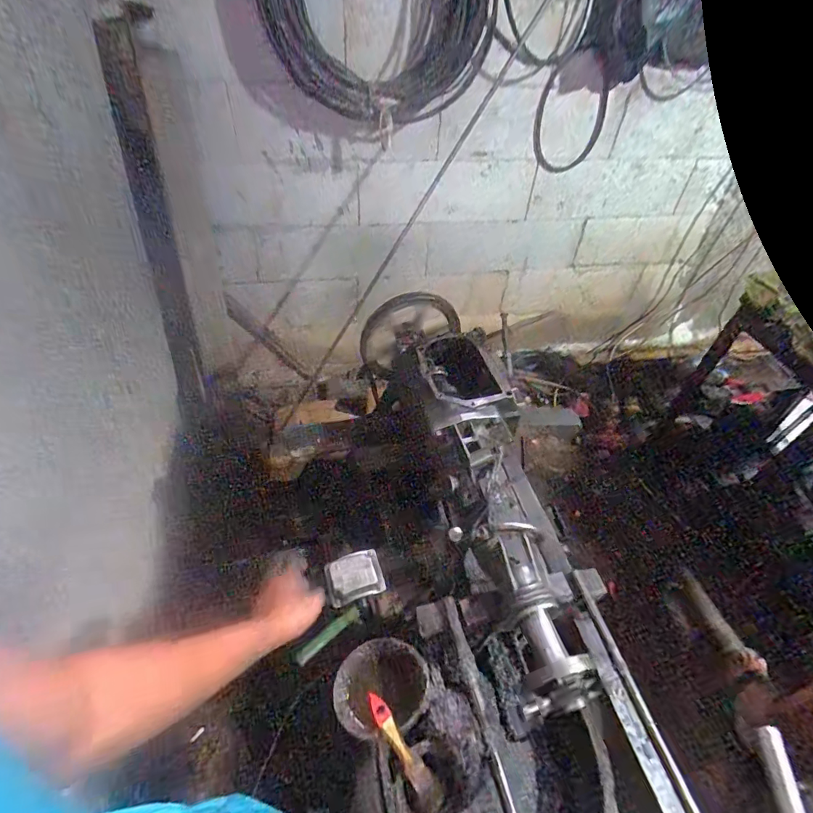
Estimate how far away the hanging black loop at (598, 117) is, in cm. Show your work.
Endpoints: (604, 80), (569, 170)
Actual size ≈ 30.6 cm
Size in pixels = sqrt((604 - 569)^2 + (170 - 80)^2) = 97 px
Focal length ≈ 450 px
Depth = focal length * actual size / size in pixels = 450 * 30.6 / 97 = 142.0 cm
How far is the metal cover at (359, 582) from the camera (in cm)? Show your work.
Endpoints: (326, 590), (382, 571)
Actual size ≈ 9.7 cm
Size in pixels = sqrt((382 - 326)^2 + (590 - 571)^2) = 59 px
Depth = focal length * actual size / size in pixels = 450 * 9.7 / 59 = 74.0 cm
